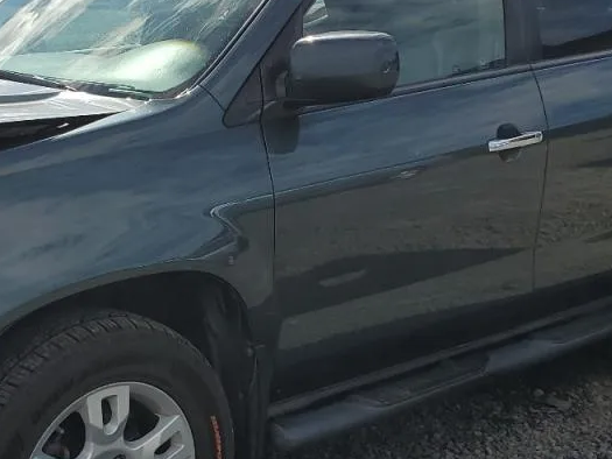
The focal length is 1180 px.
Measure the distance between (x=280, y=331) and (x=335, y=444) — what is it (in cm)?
101

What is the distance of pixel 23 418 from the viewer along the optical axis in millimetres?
2500

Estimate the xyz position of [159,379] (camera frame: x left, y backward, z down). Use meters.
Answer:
(0.34, -2.75, 0.35)

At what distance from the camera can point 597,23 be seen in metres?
4.11

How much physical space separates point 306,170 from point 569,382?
79.6 inches

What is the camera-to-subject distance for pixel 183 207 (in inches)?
110

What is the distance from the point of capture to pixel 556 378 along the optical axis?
15.5ft

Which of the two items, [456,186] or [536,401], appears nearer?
[456,186]

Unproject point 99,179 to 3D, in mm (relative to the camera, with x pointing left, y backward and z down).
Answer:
(469, -2665, -113)

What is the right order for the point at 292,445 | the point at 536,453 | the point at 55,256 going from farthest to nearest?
the point at 536,453 > the point at 292,445 > the point at 55,256

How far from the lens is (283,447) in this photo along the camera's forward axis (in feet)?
10.2

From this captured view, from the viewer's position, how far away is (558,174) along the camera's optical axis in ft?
12.6

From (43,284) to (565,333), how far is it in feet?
7.03

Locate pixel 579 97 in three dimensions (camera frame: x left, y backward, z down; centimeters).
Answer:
(-88, -391, -43)

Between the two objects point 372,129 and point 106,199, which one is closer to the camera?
point 106,199

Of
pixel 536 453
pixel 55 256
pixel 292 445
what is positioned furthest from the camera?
pixel 536 453

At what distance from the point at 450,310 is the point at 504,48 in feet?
2.76

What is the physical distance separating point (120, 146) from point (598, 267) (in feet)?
6.68

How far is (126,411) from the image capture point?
8.97ft

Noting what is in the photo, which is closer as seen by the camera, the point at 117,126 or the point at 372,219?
the point at 117,126

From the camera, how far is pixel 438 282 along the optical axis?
3.51m

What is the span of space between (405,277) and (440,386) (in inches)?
14.8

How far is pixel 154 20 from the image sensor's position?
3.25 metres
